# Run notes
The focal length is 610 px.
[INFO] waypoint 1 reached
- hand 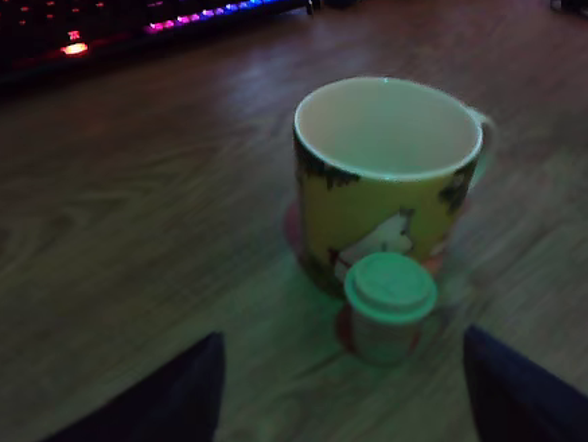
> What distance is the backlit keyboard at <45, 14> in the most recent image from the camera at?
44.7 cm
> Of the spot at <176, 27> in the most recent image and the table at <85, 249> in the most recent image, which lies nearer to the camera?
the table at <85, 249> in the most recent image
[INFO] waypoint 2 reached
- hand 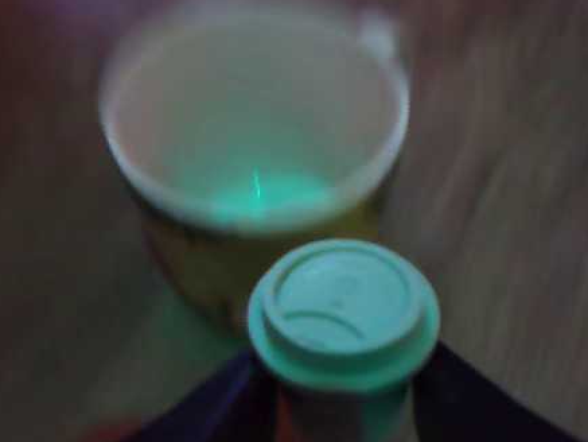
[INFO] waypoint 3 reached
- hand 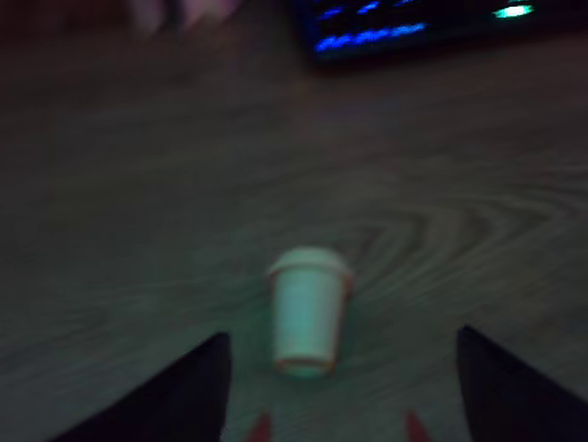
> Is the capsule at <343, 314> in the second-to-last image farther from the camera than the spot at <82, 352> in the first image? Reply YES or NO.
NO
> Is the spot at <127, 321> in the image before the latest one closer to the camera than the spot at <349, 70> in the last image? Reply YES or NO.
YES
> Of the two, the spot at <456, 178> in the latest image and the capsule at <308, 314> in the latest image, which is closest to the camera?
the capsule at <308, 314> in the latest image
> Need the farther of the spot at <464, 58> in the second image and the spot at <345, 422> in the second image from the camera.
the spot at <464, 58> in the second image
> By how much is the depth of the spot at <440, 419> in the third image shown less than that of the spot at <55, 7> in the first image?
21.9 cm
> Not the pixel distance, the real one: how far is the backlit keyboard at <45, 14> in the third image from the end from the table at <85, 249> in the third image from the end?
22.3 cm
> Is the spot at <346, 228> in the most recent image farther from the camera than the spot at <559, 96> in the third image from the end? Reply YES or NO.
NO
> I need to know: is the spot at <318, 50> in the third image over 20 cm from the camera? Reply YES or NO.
YES
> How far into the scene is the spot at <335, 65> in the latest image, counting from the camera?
39.5 cm
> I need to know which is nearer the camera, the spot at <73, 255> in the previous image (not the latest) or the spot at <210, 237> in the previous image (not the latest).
the spot at <210, 237> in the previous image (not the latest)
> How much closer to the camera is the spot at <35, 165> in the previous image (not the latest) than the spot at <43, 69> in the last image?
14.0 cm
